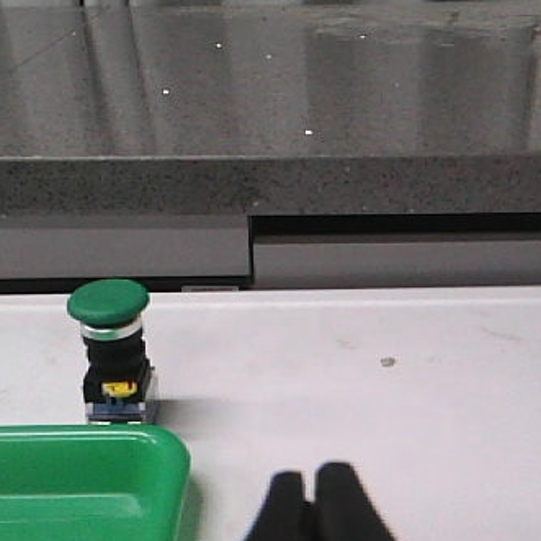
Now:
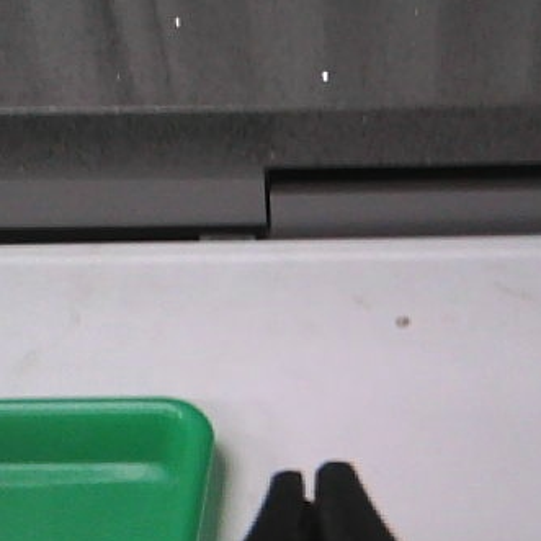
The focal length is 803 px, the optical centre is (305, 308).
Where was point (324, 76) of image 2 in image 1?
[308, 133]
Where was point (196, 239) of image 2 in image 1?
[179, 289]
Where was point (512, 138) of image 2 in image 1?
[493, 187]
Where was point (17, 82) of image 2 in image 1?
[4, 135]
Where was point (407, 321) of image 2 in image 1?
[393, 361]
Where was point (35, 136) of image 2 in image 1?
[19, 183]
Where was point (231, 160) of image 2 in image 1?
[215, 209]
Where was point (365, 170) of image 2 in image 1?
[349, 222]
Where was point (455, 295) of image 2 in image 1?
[441, 341]
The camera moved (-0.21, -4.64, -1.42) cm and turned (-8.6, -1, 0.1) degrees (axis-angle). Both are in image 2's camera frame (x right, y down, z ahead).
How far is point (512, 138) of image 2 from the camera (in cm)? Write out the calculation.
Match in image 1: (493, 187)
Lens distortion: small
Without the rotation = (493, 187) rotated by (8.6, 1, -0.1) degrees = (514, 59)
Parallax in y = 59 − 138 = -79 px
Pixels from centre = 59 − 308 = -249 px
Depth = (focal length × move down − pixels from centre × move ahead) / parallax = (803 × (-4.64) − (-249) × (-1.42)) / (-79) = (-3725.92 − 353.58) / (-79) = -4079.5 / (-79) = 51.6 cm
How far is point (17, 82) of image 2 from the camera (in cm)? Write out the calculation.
Match in image 1: (4, 135)
Lens distortion: small
Without the rotation = (4, 135) rotated by (8.6, 1, -0.1) degrees = (6, 6)
Parallax in y = 6 − 82 = -76 px
Pixels from centre = 6 − 308 = -302 px
Depth = (focal length × move down − pixels from centre × move ahead) / parallax = (803 × (-4.64) − (-302) × (-1.42)) / (-76) = (-3725.92 − 428.84) / (-76) = -4154.76 / (-76) = 54.7 cm
